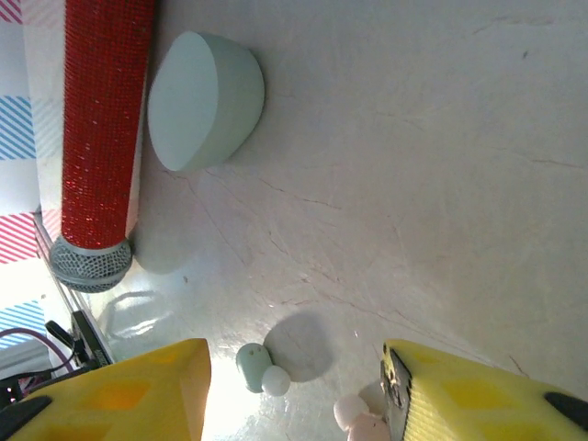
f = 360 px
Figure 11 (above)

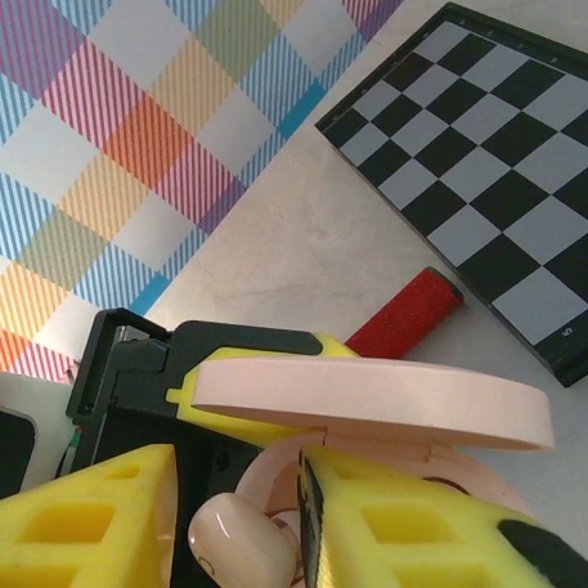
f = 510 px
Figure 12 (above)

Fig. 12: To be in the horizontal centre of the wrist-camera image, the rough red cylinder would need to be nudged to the left.
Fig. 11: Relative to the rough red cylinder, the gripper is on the right.
